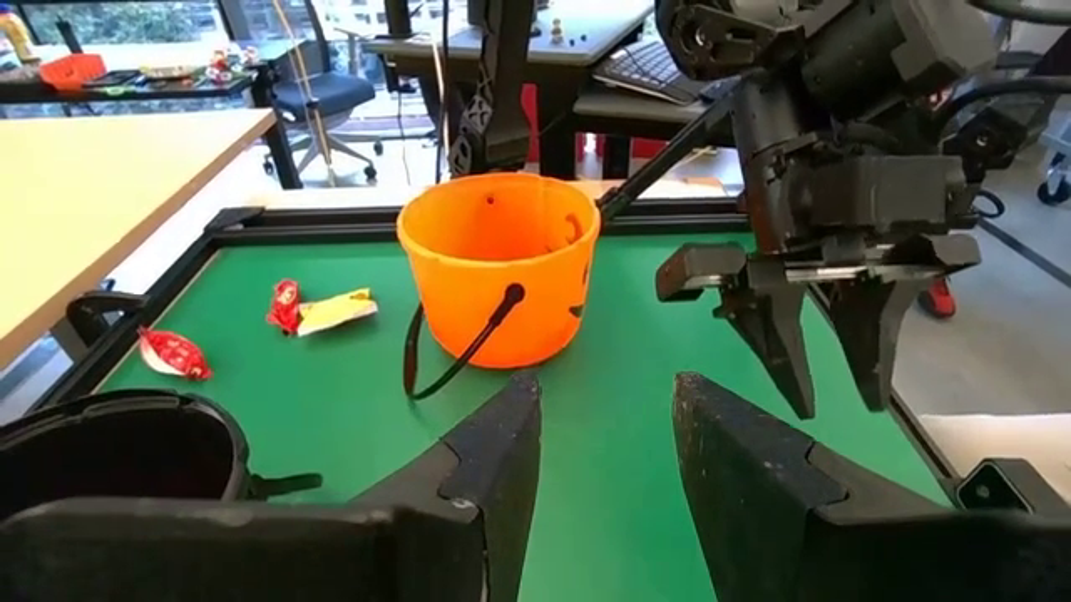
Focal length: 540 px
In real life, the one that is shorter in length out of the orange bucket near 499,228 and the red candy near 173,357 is the red candy.
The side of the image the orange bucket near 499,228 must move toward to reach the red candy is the left.
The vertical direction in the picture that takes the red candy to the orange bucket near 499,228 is up.
